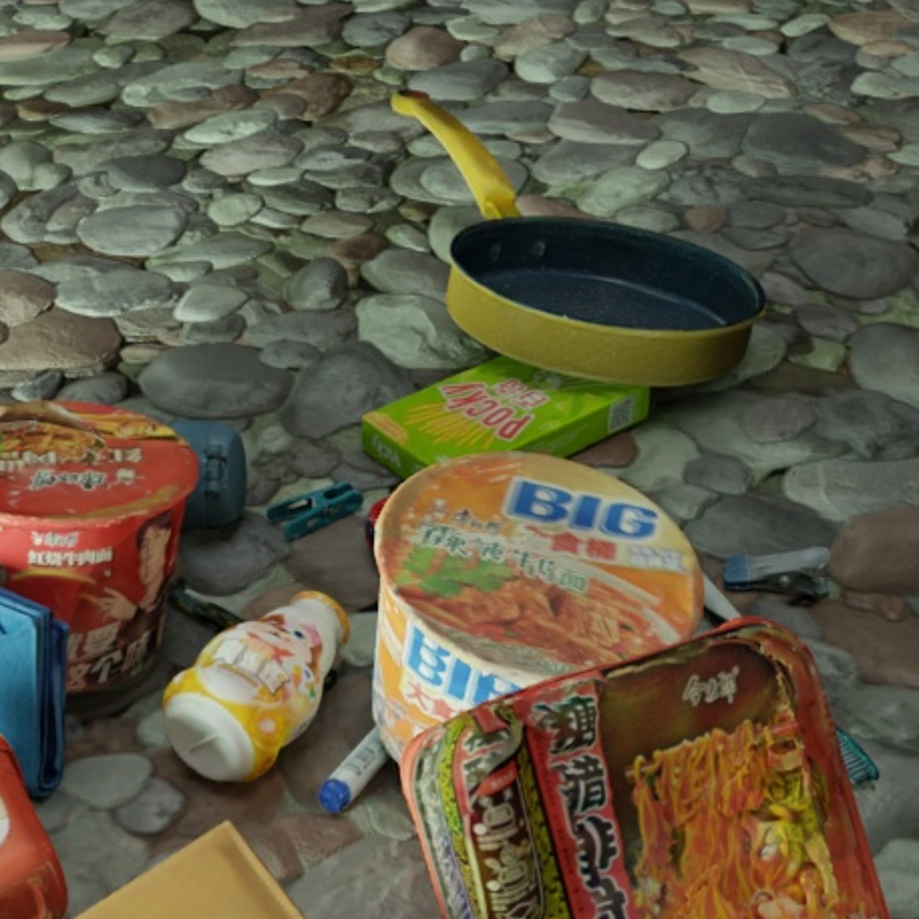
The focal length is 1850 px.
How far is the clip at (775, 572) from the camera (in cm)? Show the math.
Endpoints: (721, 573), (824, 572)
True size ≈ 5.5 cm
Size in the image = √((824 − 721)² + (573 − 572)²) = 103 px
Distance = focal length × true size / size in the image = 1850 × 5.5 / 103 = 98.8 cm
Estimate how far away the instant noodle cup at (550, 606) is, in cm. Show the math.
Endpoints: (377, 604), (707, 604)
True size ≈ 15.4 cm
Size in the image = 707 − 377 = 330 px
Distance = focal length × true size / size in the image = 1850 × 15.4 / 330 = 86.3 cm
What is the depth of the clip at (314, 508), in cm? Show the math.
Endpoints: (271, 523), (360, 490)
True size ≈ 5.4 cm
Size in the image = √((360 − 271)² + (523 − 490)²) = 95 px
Distance = focal length × true size / size in the image = 1850 × 5.4 / 95 = 105.2 cm
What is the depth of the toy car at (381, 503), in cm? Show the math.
Endpoints: (368, 558), (489, 452)
True size ≈ 8.9 cm
Size in the image = √((489 − 368)² + (558 − 452)²) = 161 px
Distance = focal length × true size / size in the image = 1850 × 8.9 / 161 = 102.3 cm
